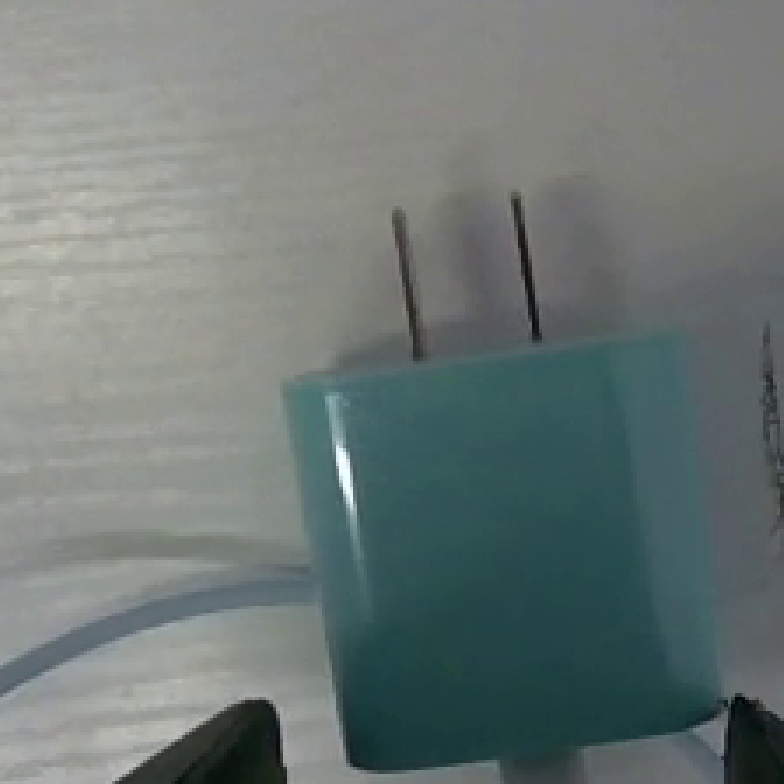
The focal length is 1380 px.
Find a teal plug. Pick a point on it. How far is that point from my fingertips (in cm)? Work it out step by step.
Where the fingertips would meet: pixel (497, 734), depth ~ 14.9 cm
Teal plug: pixel (512, 544), depth ~ 13.8 cm
Forward = object depth - fingertip depth = 13.8 - 14.9 = -1.1 cm
Right of the fingertips ~ 0.2 cm
Down from the fingertips ~ -2.0 cm
Distance = sqrt(forward**2 + right**2 + down**2) = sqrt((-1.1)**2 + 0.2**2 + (-2.0)**2) = 2.3 cm
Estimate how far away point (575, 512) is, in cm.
13.7
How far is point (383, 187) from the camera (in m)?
0.151
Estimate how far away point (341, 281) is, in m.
0.154
